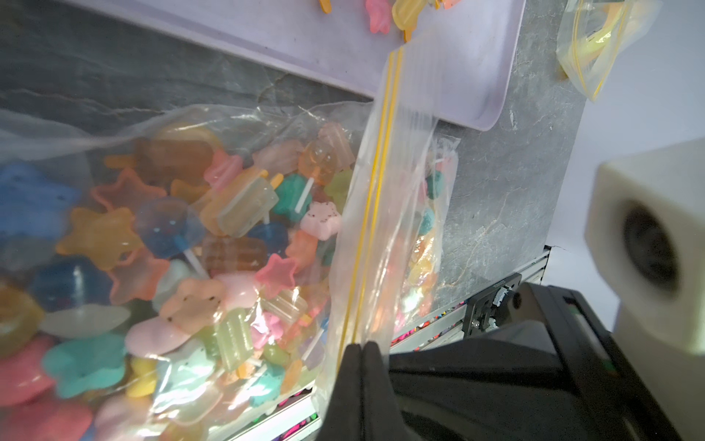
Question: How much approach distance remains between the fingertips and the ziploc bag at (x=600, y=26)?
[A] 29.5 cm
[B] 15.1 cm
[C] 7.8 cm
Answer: [A]

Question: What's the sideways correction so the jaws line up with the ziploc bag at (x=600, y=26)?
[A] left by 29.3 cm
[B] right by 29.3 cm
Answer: [B]

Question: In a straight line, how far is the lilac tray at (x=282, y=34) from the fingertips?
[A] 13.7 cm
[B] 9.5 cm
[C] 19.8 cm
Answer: [A]

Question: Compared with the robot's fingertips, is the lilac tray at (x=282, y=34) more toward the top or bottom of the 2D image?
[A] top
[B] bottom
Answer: [A]

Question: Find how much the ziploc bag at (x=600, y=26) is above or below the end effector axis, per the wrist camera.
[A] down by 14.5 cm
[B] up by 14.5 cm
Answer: [B]

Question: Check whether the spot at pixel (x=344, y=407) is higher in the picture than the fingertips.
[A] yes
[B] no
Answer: [B]

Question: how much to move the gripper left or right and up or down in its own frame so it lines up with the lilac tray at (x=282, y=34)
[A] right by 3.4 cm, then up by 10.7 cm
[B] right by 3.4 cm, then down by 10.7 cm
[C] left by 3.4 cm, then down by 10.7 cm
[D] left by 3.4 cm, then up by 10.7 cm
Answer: [D]

